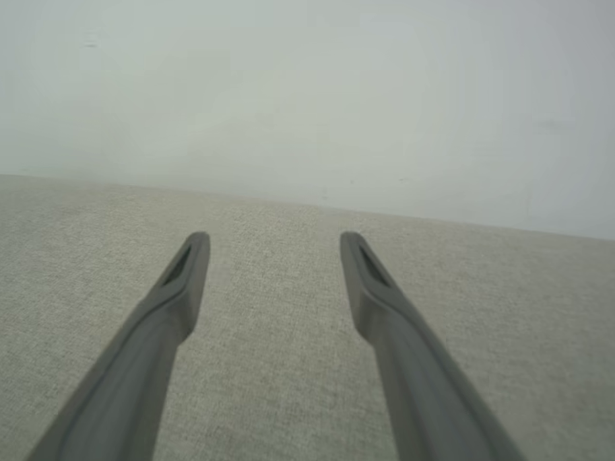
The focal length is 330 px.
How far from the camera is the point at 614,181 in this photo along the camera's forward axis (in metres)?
0.437

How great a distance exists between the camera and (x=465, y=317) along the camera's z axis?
21.1 centimetres

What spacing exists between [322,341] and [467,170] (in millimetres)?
377

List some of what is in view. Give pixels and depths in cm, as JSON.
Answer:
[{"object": "pale wall", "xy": [273, 85], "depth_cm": 45.9}]

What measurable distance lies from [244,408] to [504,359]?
0.457 ft

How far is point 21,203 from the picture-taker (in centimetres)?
33.6

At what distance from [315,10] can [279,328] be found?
0.397 meters

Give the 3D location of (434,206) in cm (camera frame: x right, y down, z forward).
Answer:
(18.3, -3.6, 50.0)

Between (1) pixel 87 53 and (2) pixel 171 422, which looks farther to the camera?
(1) pixel 87 53

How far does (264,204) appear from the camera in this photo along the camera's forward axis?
13.90 inches

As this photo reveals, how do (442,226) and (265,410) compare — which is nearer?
(265,410)

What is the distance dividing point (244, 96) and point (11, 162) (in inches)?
22.60

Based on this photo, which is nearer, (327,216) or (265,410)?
(265,410)

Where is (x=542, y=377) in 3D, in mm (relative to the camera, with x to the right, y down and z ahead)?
(119, 75, 177)

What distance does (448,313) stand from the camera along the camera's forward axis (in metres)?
0.213

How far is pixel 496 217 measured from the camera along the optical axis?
488mm

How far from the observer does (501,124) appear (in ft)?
1.415

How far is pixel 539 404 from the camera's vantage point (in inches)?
6.46
